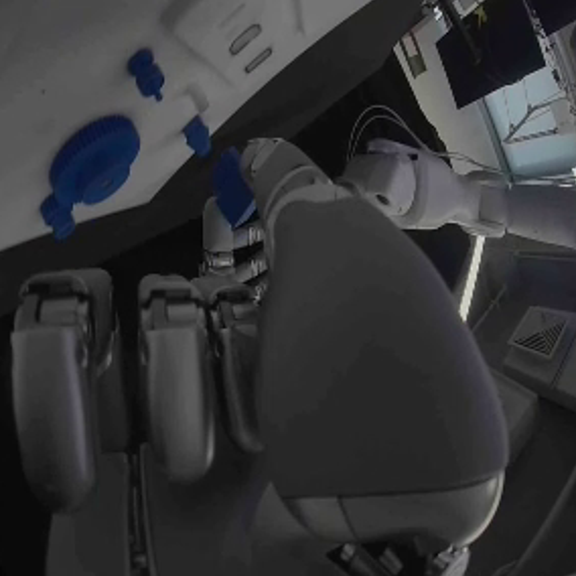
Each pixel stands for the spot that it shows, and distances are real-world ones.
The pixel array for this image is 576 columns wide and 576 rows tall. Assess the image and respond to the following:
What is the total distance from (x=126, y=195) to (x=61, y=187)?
0.12 m

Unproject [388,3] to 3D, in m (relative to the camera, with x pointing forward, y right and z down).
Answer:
(0.235, 0.122, -0.263)

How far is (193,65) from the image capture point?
142 mm

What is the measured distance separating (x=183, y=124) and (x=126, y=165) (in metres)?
0.07

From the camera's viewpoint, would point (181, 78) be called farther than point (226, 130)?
No

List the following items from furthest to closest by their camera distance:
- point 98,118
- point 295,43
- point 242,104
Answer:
point 242,104
point 295,43
point 98,118

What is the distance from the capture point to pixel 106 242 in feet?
0.98

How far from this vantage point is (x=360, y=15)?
22.5 centimetres

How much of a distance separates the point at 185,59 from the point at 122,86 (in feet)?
0.13

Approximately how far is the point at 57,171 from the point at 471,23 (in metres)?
1.51

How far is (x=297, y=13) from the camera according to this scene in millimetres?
153

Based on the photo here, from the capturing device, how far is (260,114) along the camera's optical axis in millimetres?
329

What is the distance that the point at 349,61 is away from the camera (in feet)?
1.23

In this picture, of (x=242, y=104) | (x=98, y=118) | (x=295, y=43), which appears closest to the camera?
(x=98, y=118)

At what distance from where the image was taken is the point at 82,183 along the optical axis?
12.7cm

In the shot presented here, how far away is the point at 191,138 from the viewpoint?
205 mm

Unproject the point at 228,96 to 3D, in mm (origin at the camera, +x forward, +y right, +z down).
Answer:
(217, -54, -138)

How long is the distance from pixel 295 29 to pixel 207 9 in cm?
10.9

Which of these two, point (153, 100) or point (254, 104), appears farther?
point (254, 104)

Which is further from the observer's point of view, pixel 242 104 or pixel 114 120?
pixel 242 104

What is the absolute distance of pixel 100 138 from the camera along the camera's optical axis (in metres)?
0.12

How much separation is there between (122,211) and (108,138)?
159 mm

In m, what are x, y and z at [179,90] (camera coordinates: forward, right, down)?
(0.154, -0.073, -0.105)
